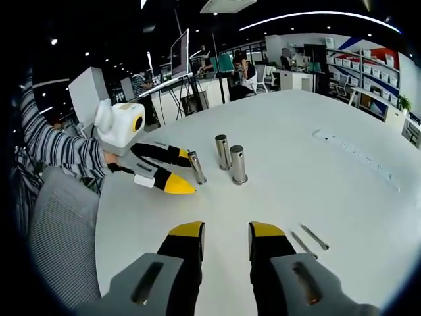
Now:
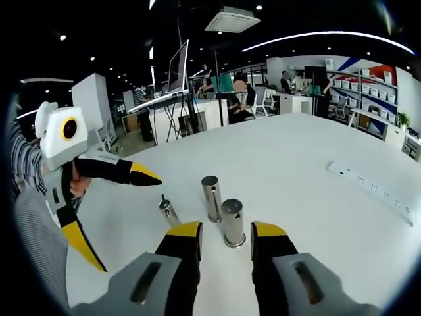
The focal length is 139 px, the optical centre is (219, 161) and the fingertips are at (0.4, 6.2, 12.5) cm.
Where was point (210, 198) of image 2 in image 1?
[222, 151]
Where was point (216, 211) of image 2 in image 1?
[225, 162]
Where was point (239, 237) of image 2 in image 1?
[243, 176]
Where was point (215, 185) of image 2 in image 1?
[224, 139]
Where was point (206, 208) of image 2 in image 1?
[218, 161]
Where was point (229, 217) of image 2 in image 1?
[235, 157]
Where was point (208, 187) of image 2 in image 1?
[220, 142]
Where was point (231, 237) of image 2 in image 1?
[237, 177]
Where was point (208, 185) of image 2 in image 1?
[220, 140]
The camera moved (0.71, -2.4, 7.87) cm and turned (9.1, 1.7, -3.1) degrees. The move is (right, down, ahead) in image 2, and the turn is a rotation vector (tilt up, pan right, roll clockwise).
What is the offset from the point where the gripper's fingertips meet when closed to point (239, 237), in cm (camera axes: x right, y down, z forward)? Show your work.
Same point in image 1: (243, 176)
Lens distortion: too large to triangulate
Estimated depth ≈ 13.4 cm
Right of the camera ≈ 2.2 cm
Down from the camera ≈ 8.3 cm
From the fingertips = (right, down, depth) − fingertips = (2.2, 8.3, 13.4) − (0.4, 6.2, 12.5) = (1.8, 2.1, 0.9) cm
Would closing now pinch that exact spot? no
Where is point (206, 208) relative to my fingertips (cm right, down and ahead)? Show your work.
Same point in image 1: (218, 161)
Lens distortion: small
With the camera's turn undone = (218, 161) rotated by (-9.1, -1.7, 3.1) degrees = (213, 183)
Disparity in y = 183 − 208 = -25 px
Pixels from centre = 183 − 161 = 22 px
Depth = (focal length × move down − pixels from centre × move ahead) / disparity = (139 × (-2.4) − 22 × 7.87) / (-25) = (-333.6 − 173.14) / (-25) = -506.74 / (-25) = 20.3 cm
Right of the camera ≈ -2.0 cm
Down from the camera ≈ 7.2 cm
From the fingertips = (right, down, depth) − fingertips = (-2.0, 7.2, 20.3) − (0.4, 6.2, 12.5) = (-2.4, 1.0, 7.8) cm
Would closing now pinch that exact spot? no
